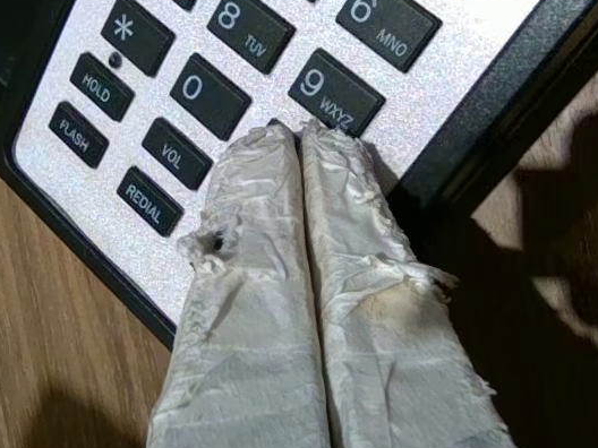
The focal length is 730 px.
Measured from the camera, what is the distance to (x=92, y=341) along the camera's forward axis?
0.204m

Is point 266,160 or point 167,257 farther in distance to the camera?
point 167,257

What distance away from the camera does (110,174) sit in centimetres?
15.2

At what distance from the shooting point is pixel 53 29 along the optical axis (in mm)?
152

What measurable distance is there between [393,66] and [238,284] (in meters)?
0.050

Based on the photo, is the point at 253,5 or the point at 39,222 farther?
the point at 39,222

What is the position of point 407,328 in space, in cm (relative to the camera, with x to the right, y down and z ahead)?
(1.2, 1.2, 8.6)

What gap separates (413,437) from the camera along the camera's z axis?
75 mm

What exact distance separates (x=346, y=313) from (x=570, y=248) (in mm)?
84

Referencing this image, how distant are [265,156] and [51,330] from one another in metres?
0.126

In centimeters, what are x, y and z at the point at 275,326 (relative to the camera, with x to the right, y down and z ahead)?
(-0.3, 1.2, 8.5)

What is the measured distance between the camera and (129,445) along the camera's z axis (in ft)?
0.671

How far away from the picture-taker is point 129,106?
146 mm

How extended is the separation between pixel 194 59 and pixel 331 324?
0.069 m

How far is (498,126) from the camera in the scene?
11.6 centimetres

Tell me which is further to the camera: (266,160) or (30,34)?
(30,34)

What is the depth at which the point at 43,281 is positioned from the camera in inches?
8.19

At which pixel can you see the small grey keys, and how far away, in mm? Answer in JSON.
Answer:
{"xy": [251, 31], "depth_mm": 130}
